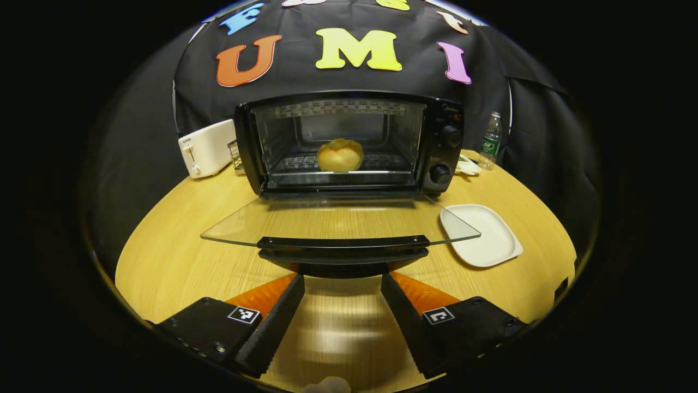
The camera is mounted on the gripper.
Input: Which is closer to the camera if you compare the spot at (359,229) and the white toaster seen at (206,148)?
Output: The spot at (359,229)
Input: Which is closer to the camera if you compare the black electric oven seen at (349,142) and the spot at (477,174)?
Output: The black electric oven seen at (349,142)
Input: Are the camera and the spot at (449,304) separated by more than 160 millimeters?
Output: No
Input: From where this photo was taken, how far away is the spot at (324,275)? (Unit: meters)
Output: About 0.119 meters
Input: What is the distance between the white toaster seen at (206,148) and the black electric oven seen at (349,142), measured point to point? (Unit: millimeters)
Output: About 374 millimeters
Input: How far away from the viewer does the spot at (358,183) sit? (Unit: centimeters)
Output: About 25.9 centimeters
